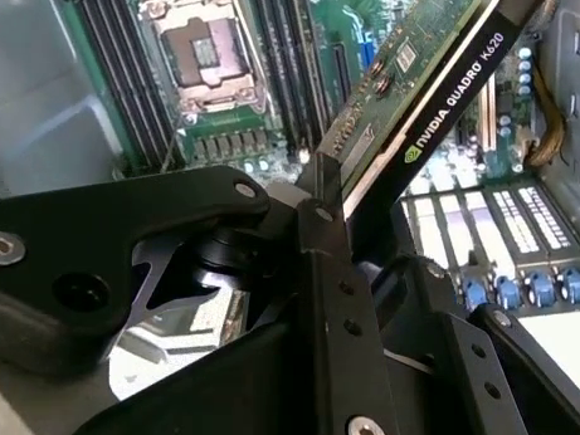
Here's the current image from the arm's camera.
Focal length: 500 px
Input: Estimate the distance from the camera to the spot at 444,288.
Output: approx. 111 mm
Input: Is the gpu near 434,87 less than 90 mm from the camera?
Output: no
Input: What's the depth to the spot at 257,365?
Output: approx. 76 mm
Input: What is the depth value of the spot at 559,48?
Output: approx. 307 mm
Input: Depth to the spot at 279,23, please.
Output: approx. 345 mm
